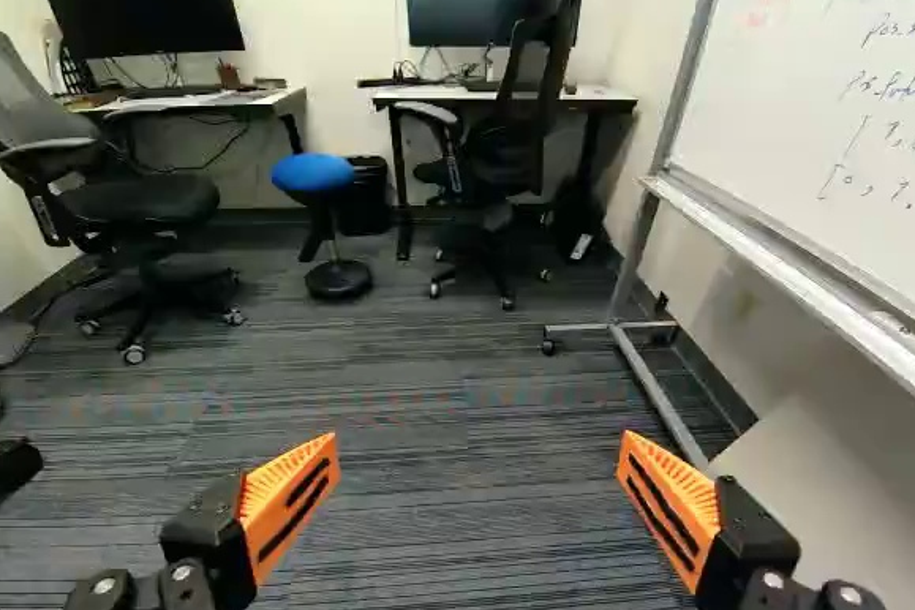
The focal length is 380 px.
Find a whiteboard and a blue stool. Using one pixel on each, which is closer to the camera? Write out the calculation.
Whiteboard: pixel (822, 112), depth ≈ 63.6 cm
Blue stool: pixel (316, 179), depth ≈ 144.5 cm
Compare the depths: 63.6 < 144.5
Closer to the camera: whiteboard
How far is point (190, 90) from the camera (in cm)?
187.1
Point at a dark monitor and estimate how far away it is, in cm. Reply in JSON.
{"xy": [130, 8], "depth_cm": 162.2}
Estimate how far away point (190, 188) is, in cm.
143.5
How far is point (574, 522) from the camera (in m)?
1.013
